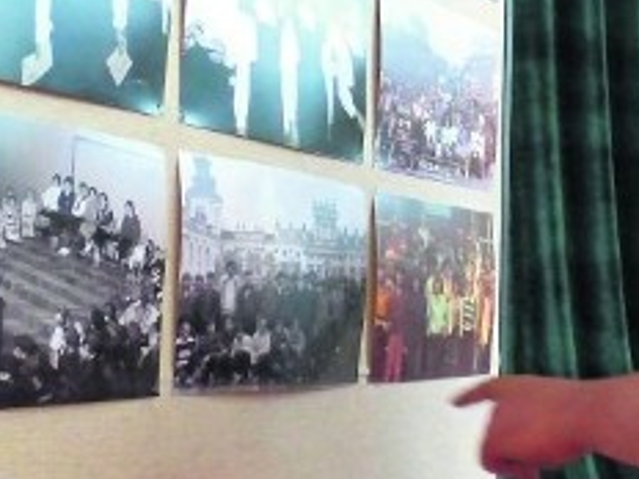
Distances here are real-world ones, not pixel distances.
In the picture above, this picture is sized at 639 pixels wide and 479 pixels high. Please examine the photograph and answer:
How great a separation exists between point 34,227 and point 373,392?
1.38ft

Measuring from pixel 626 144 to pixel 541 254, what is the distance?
323 mm

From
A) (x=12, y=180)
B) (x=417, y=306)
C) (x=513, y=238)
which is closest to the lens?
(x=12, y=180)

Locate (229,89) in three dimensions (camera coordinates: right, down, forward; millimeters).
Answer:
(-62, -108, 954)

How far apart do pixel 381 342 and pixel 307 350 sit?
0.11 m

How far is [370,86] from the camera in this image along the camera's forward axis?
112 centimetres

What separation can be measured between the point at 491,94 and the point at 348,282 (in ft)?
1.11

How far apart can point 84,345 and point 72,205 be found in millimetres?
89

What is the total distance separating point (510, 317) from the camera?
2.53 m

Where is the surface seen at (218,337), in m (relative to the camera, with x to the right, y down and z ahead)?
(-0.07, 0.07, 0.96)

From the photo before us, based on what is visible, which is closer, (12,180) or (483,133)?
(12,180)

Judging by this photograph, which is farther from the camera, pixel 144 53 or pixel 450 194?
pixel 450 194

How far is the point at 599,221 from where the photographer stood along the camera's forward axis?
2539 mm

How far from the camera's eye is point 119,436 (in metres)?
0.88

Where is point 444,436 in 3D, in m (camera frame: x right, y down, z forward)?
(0.12, 0.19, 1.26)

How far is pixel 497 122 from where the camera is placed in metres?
1.34

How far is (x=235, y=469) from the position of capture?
986 millimetres

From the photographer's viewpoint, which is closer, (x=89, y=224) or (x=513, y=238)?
(x=89, y=224)

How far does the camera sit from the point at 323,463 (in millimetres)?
1079

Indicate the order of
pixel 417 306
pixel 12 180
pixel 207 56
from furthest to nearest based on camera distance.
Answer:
pixel 417 306 > pixel 207 56 > pixel 12 180

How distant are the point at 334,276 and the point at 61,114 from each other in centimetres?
32

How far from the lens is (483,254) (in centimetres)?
131

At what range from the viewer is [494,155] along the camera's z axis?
1.34 m
